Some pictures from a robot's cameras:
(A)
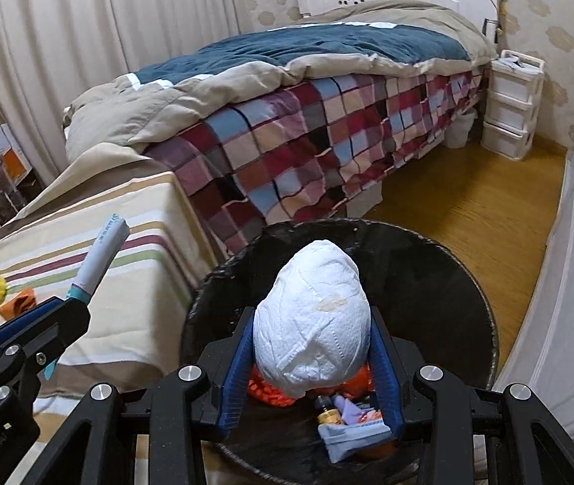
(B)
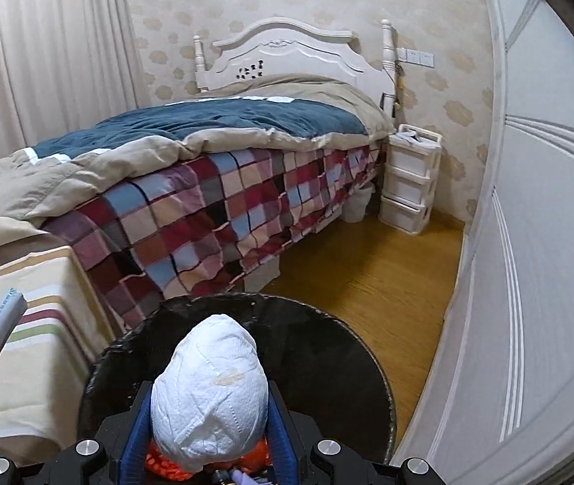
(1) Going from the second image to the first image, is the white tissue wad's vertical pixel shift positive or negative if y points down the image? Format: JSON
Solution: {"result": "negative"}
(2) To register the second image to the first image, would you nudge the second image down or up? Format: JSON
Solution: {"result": "up"}
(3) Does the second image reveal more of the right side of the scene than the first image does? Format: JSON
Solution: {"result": "yes"}
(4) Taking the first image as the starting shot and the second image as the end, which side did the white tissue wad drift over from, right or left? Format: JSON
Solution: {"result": "right"}
